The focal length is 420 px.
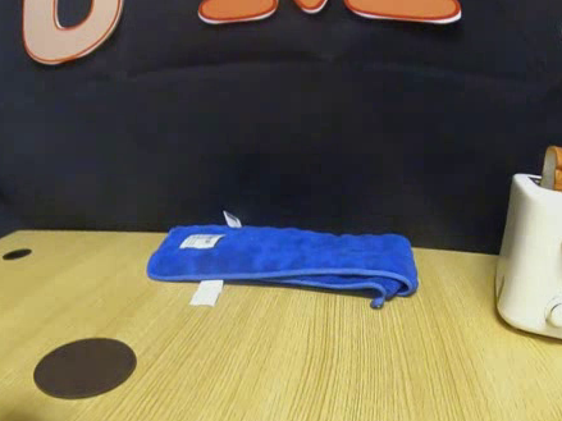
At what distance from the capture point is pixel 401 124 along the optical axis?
1.880ft

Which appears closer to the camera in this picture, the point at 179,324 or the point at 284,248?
the point at 179,324

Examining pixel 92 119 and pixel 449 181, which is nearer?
pixel 449 181

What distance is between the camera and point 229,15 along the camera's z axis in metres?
0.567

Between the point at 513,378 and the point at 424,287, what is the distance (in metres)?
0.219

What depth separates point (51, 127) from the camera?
0.709 metres

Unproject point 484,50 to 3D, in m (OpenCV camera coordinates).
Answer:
(0.288, -0.276, 0.492)

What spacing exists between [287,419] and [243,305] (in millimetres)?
207

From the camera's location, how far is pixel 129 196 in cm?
73.2

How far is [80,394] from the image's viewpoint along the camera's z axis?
26.0 cm

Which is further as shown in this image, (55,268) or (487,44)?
(55,268)

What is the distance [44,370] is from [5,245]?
540 mm

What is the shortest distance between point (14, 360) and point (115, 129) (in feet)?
1.647

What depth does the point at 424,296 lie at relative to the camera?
0.478 m

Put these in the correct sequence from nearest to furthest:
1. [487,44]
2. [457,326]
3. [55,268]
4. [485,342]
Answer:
[485,342] → [457,326] → [487,44] → [55,268]

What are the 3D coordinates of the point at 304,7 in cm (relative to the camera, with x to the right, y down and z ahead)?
(4.1, -34.8, 53.7)

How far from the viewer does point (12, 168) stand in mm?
771

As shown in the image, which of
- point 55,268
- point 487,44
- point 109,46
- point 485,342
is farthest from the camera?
point 109,46

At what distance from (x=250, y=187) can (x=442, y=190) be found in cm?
30.4

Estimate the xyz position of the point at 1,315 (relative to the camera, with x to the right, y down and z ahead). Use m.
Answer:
(-0.338, 0.127, 0.396)

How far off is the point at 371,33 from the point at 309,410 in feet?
1.777

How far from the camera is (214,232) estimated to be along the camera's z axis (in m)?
0.635

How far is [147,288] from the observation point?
490 mm
